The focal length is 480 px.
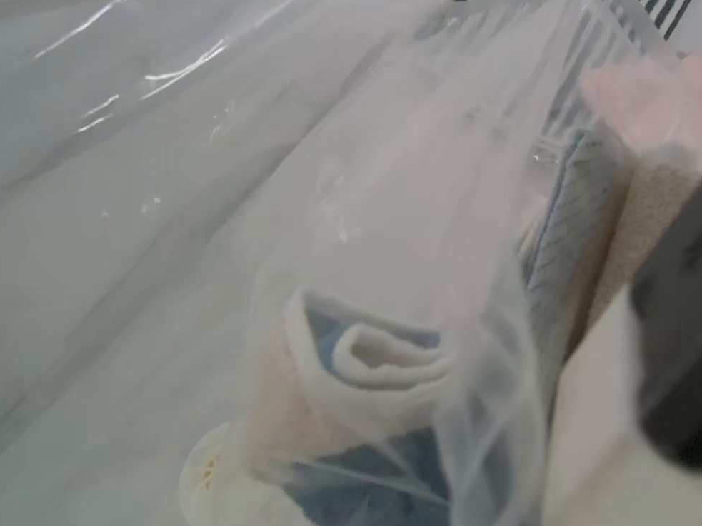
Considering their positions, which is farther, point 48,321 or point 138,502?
point 48,321

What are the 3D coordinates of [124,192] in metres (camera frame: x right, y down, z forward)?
(-0.145, -0.045, 0.371)

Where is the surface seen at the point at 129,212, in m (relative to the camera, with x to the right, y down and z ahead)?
(-0.140, -0.032, 0.366)

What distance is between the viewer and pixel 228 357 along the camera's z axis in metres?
0.332

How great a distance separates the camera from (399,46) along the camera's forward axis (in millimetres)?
421

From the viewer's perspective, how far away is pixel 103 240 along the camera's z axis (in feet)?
1.179

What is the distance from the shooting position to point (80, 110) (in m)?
0.392

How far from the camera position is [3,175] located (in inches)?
14.77

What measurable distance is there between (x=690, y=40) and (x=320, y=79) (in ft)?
1.285

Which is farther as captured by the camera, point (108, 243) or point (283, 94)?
point (283, 94)

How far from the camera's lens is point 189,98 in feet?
1.304

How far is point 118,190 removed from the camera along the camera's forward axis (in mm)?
371

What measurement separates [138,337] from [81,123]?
153 mm

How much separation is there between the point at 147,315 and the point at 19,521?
11.3cm

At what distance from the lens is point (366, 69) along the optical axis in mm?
411

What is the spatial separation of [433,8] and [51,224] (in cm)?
33.6

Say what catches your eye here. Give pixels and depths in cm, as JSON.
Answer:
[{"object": "vacuum bag", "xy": [79, 139], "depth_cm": 38.4}]
